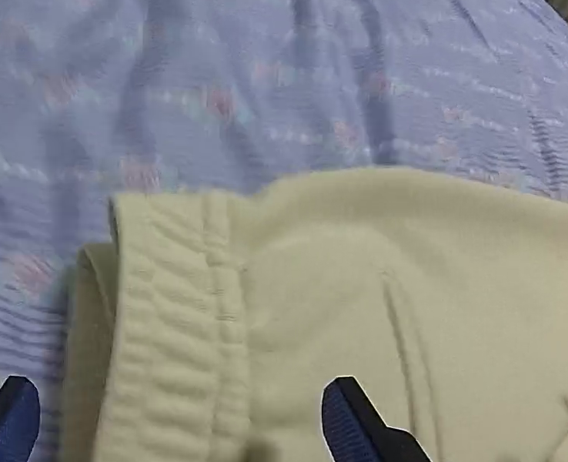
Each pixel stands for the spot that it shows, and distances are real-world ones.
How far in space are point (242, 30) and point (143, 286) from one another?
0.723ft

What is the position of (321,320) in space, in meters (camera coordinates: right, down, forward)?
(0.014, 0.032, 0.168)

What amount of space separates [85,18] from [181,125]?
10.6cm

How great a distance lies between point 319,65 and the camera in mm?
307

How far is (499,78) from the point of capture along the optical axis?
437mm

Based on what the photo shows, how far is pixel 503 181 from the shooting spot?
32.8 cm

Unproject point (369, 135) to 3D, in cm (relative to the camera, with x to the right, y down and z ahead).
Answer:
(5.4, -5.8, 28.5)

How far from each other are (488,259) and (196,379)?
0.192m

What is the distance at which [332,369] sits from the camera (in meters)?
0.158

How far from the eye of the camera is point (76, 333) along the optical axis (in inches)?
5.85

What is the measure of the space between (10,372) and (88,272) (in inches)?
1.89

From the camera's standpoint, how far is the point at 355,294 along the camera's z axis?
182 millimetres

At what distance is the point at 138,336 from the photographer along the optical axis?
0.429ft

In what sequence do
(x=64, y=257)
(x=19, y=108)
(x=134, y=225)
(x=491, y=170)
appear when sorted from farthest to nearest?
(x=491, y=170) > (x=19, y=108) > (x=64, y=257) > (x=134, y=225)

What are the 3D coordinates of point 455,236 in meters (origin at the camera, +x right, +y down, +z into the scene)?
(0.092, 0.002, 0.240)

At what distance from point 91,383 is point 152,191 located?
3.75 inches

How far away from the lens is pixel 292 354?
0.155 meters

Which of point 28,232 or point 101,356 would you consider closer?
point 101,356

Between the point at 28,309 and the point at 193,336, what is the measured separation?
7.1cm

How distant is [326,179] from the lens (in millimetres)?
210

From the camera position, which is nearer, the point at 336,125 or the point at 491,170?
the point at 336,125

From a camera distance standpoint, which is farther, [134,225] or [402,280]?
[402,280]

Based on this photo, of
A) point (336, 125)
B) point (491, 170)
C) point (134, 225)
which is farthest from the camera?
point (491, 170)
